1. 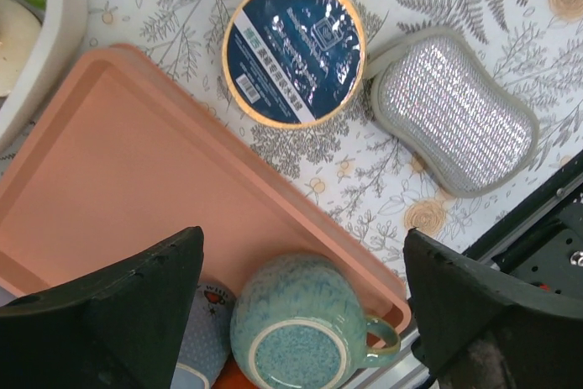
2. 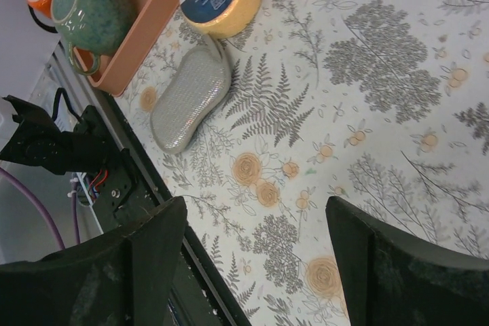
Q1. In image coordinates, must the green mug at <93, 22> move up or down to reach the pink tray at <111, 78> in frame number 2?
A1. down

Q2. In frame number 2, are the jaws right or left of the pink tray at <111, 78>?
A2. right

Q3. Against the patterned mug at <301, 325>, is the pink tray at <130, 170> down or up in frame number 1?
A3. up

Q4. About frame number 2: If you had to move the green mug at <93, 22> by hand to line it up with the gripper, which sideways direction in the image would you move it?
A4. right

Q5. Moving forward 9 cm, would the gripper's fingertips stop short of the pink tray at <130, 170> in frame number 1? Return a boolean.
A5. true

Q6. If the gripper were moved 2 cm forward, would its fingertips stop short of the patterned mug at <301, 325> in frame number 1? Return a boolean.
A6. false

